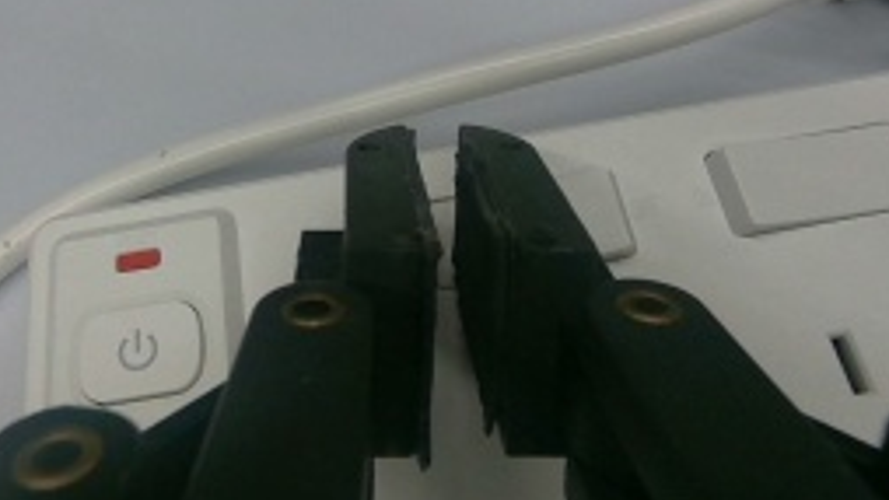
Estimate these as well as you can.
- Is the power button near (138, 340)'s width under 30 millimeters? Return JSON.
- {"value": true}
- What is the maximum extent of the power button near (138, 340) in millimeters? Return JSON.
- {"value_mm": 18}
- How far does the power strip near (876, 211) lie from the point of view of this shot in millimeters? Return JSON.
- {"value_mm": 109}
